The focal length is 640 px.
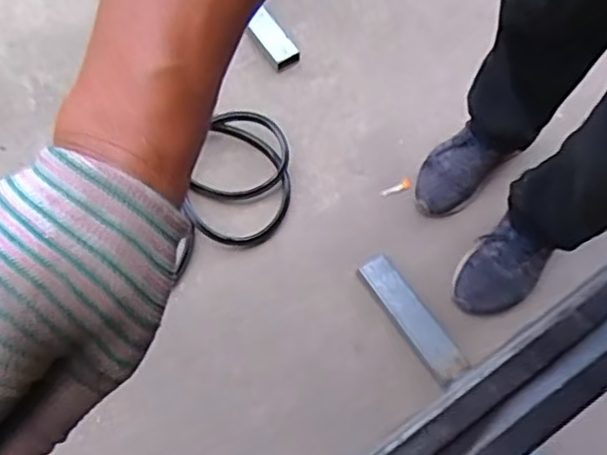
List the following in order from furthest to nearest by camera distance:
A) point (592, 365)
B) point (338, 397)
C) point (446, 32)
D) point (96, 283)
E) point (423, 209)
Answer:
1. point (446, 32)
2. point (423, 209)
3. point (338, 397)
4. point (592, 365)
5. point (96, 283)

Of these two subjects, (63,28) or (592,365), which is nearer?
(592,365)

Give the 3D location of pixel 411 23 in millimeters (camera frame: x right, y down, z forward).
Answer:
(224, -430, 1344)

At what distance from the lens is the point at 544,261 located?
3.769 ft

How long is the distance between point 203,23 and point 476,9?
4.124 feet

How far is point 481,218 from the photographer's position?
121.3 cm

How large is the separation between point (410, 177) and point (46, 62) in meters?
0.78

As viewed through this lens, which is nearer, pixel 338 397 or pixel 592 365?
pixel 592 365

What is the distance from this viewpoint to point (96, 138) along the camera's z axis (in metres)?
0.26

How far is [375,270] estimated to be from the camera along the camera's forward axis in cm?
116.0

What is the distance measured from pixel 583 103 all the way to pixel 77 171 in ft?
2.89

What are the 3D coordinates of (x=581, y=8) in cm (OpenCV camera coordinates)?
(33.5, -26.9, 80.3)

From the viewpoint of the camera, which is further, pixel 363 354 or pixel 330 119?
pixel 330 119

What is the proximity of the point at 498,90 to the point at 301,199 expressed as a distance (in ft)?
1.30

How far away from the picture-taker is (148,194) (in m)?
0.25

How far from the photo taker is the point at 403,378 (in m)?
1.11

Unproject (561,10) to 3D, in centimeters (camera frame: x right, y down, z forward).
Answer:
(31.8, -27.2, 81.8)

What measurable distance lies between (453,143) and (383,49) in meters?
0.26

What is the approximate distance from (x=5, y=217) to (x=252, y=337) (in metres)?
0.89

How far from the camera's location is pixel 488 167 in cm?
120.5

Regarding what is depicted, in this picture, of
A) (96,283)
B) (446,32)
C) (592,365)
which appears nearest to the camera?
(96,283)

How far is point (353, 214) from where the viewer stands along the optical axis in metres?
1.22

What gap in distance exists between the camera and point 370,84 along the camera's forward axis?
51.47 inches
